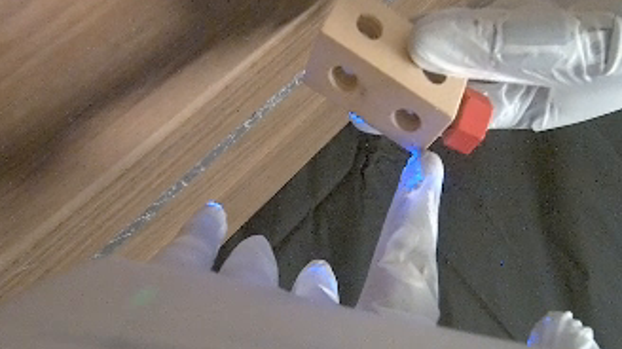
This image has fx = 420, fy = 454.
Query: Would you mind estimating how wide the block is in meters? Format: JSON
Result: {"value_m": 0.033}
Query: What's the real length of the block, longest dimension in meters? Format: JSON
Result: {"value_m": 0.057}
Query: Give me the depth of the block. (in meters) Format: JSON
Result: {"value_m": 0.156}
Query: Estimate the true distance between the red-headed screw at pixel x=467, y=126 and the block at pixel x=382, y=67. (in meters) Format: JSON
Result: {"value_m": 0.041}
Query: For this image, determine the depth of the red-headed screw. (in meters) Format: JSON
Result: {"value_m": 0.168}
